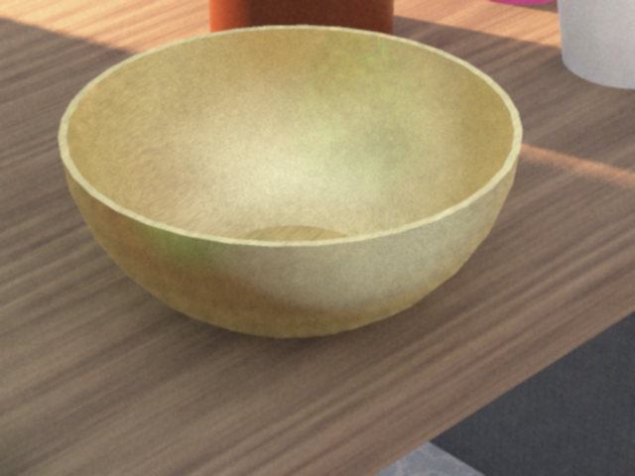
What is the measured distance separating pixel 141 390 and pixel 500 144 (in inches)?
6.62

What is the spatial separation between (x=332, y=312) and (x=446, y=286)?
8.9 centimetres

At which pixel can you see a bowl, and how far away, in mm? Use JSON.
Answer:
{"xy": [291, 174], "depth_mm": 799}

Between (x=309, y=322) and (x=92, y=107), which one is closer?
(x=309, y=322)

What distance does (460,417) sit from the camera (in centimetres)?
72.5

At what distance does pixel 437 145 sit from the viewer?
2.550 ft

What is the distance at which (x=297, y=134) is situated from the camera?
31.57 inches

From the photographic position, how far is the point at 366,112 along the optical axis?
796mm

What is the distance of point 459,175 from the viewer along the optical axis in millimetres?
763

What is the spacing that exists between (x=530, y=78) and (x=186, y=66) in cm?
19.5

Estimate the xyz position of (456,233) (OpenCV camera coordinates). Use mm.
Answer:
(49, -2, 675)

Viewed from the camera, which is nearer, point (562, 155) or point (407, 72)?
point (407, 72)

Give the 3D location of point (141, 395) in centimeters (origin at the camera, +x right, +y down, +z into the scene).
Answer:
(-6.4, 5.7, 69.3)

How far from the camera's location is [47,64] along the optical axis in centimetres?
92.1

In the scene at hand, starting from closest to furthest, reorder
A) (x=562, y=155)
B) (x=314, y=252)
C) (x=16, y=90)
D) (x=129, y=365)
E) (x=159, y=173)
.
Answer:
(x=314, y=252)
(x=129, y=365)
(x=159, y=173)
(x=562, y=155)
(x=16, y=90)

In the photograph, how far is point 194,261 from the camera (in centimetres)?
66.0

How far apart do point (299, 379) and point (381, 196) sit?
0.114 metres

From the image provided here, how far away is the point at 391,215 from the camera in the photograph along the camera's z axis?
0.780m
